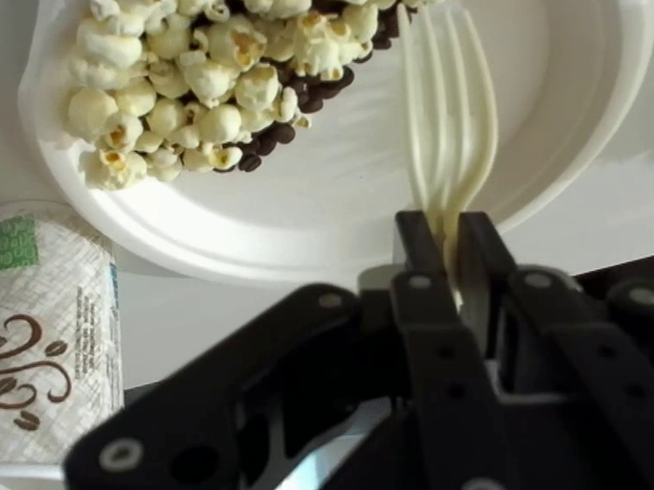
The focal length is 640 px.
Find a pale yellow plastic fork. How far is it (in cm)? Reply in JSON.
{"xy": [450, 123], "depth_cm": 17.5}
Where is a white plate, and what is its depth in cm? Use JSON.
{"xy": [343, 194], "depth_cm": 29.5}
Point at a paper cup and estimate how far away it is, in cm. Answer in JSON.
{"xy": [11, 351], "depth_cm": 21.9}
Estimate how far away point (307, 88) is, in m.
0.23
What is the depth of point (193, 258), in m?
0.28
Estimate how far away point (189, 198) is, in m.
0.27
